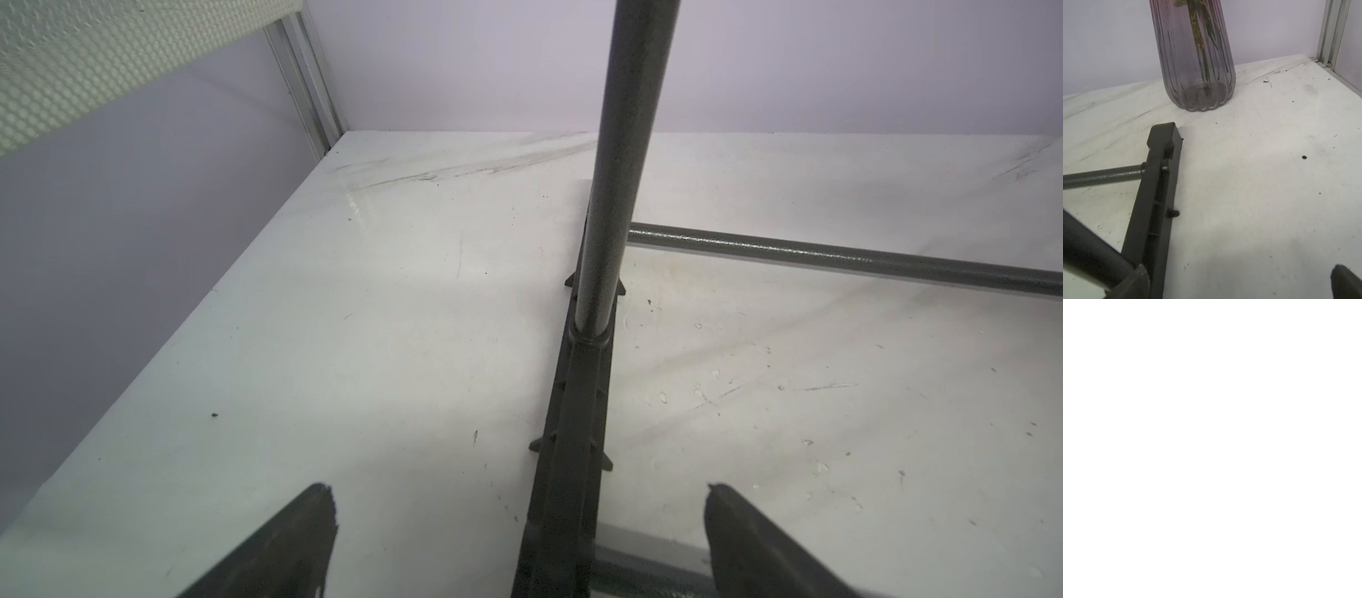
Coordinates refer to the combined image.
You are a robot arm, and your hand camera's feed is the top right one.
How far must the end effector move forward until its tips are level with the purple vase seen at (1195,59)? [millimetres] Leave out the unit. 204
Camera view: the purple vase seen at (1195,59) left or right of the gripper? left
